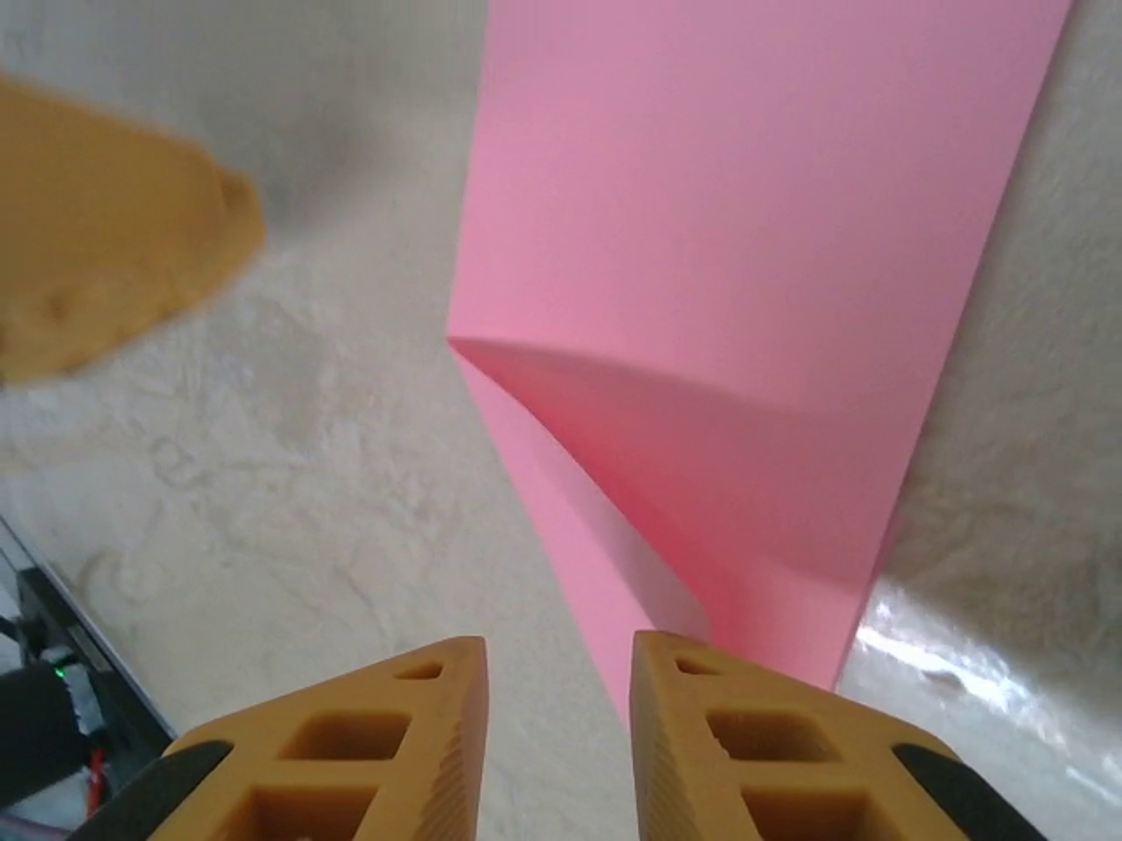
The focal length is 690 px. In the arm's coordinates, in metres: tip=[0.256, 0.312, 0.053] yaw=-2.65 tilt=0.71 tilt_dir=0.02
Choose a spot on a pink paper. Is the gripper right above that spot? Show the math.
Pink paper: pixel (730, 205)
Going straight down, the gripper lands at: (702, 572)
Offset right in the image ~ 0.004 m
Offset up in the image ~ 0.064 m
Image right, in the arm's axes = (cos(yaw), sin(yaw)) = (cos(-2.65), sin(-2.65)) = (-0.882, -0.472)
Image up, in the arm's axes = (-sin(yaw), cos(yaw)) = (0.472, -0.882)
Move = offset right * image right + offset up * image up = 0.004 * (-0.882, -0.472) + 0.064 * (0.472, -0.882) = (0.027, -0.058) m
Target = tip + move = (0.256, 0.312) + (0.027, -0.058) = (0.283, 0.254) m
Distance to move = sqrt(0.027**2 + (-0.058)**2) = 0.064 m
Lined up (within 0.02 m)? 0.064 >= 0.02, so no
